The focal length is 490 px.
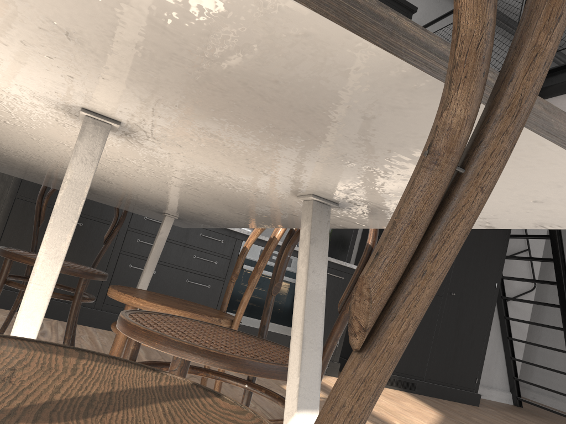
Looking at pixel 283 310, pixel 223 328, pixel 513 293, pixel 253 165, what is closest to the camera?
pixel 253 165

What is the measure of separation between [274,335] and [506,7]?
471 cm

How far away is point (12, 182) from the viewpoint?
316cm

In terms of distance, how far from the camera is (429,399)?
4.30 metres

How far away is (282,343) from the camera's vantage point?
3.93m

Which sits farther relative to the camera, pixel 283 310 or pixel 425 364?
pixel 425 364

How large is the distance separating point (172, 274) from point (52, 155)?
96.5 inches

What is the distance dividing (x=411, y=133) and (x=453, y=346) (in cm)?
468

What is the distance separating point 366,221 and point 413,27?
24.5 inches

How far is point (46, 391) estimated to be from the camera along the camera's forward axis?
16.3 inches

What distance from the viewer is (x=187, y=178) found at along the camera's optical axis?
1004mm

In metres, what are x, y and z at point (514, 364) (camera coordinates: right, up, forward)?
(2.72, -1.74, 5.77)

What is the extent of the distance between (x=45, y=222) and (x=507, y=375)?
5.29m

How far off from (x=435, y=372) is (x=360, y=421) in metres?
4.73

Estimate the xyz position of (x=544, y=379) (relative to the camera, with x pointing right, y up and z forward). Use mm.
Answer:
(3827, -2396, 7183)

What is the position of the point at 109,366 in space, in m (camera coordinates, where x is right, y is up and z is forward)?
(-0.20, -0.17, 0.56)

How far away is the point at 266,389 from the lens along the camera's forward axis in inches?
47.6

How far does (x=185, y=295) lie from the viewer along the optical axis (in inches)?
142

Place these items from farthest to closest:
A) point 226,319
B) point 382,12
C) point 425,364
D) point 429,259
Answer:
point 425,364 → point 226,319 → point 382,12 → point 429,259

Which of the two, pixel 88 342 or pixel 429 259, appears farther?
pixel 88 342

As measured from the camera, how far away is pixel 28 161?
1462 mm

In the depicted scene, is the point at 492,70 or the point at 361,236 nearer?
the point at 492,70

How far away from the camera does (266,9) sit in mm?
309
